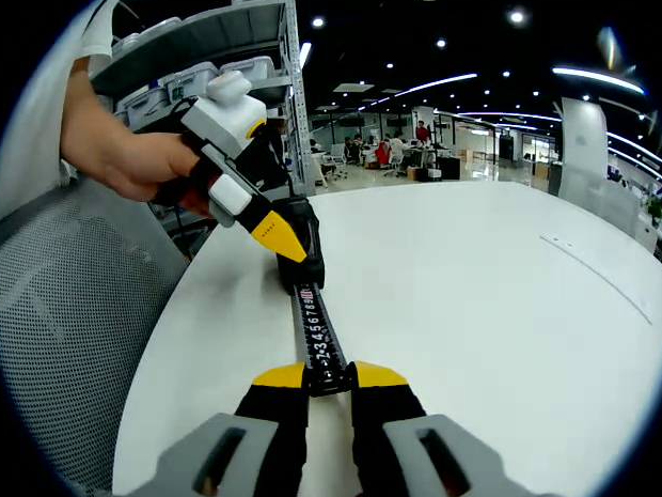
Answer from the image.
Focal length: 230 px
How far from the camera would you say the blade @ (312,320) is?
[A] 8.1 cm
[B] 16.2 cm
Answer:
[B]
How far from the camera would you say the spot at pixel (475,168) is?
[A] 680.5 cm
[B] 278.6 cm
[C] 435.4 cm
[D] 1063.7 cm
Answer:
[C]
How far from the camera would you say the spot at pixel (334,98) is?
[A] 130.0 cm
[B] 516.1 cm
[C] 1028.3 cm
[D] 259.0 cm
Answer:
[B]
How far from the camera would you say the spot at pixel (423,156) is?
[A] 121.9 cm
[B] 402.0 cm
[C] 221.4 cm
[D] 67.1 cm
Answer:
[B]
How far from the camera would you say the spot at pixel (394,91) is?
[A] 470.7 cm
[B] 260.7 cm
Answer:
[A]
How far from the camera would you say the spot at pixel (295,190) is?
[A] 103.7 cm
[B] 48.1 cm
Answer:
[A]
